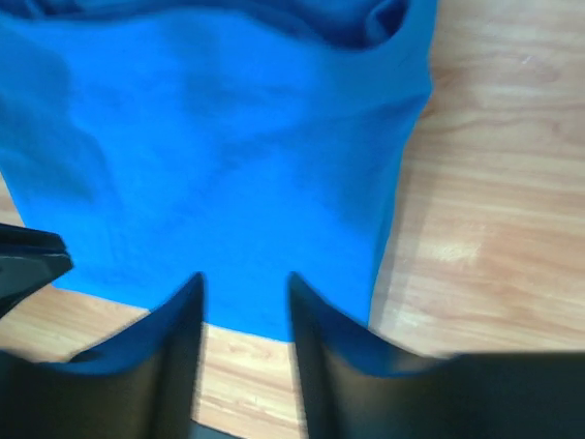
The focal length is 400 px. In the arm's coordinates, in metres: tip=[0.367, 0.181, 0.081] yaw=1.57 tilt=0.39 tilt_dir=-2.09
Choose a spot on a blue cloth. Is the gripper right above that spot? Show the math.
Blue cloth: at (216, 128)
Spot straight below the gripper: (280, 216)
Gap right in the picture ~ -0.030 m
Gap up in the picture ~ 0.037 m
Picture right, in the arm's axes = (cos(yaw), sin(yaw)) = (cos(1.57), sin(1.57)) = (0.001, 1.000)
Picture up, in the arm's axes = (-sin(yaw), cos(yaw)) = (-1.000, 0.001)
Move = gap right * picture right + gap up * picture up = -0.030 * (0.001, 1.000) + 0.037 * (-1.000, 0.001) = (-0.037, -0.030) m
New position = tip + move = (0.367, 0.181) + (-0.037, -0.030) = (0.330, 0.151) m
Distance to move = sqrt((-0.037)**2 + (-0.030)**2) = 0.048 m
Lined up (within 0.02 m)? 0.048 >= 0.02, so no
